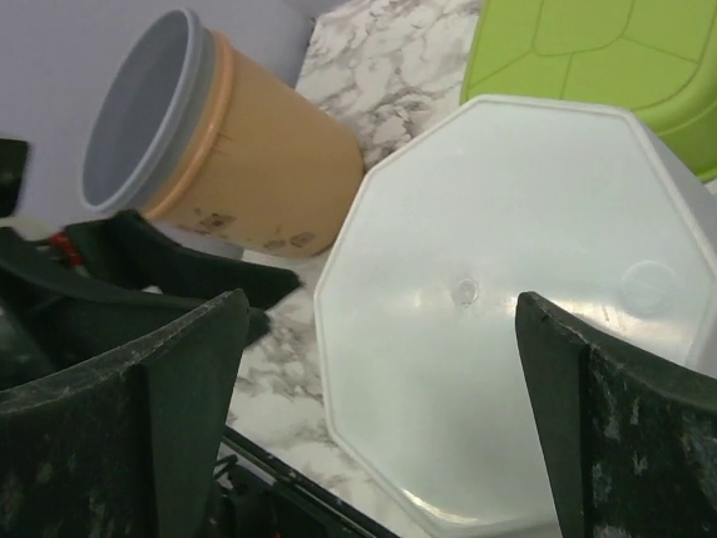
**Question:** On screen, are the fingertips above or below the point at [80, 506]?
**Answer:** above

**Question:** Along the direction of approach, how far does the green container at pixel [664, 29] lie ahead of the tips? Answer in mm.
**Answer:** 286 mm

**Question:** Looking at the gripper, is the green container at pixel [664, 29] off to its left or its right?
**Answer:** right

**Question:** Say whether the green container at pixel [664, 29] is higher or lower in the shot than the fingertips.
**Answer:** higher

